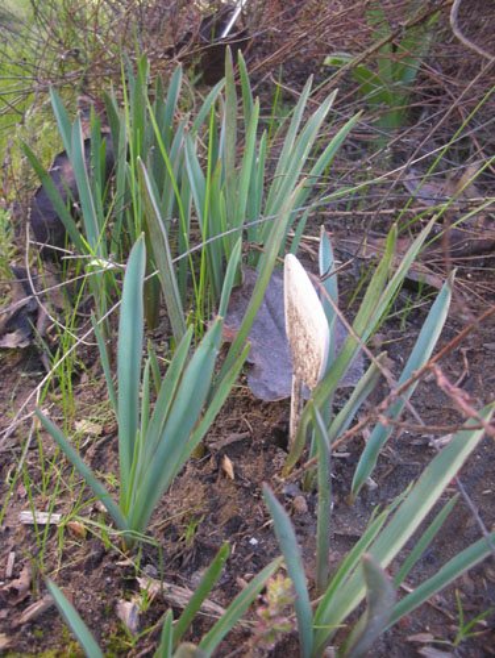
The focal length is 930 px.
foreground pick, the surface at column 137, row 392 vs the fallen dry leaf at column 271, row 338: the surface at column 137, row 392
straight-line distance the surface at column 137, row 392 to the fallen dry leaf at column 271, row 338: 14 centimetres
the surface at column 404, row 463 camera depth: 59 centimetres
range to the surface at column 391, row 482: 57 centimetres
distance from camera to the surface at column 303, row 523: 55 centimetres
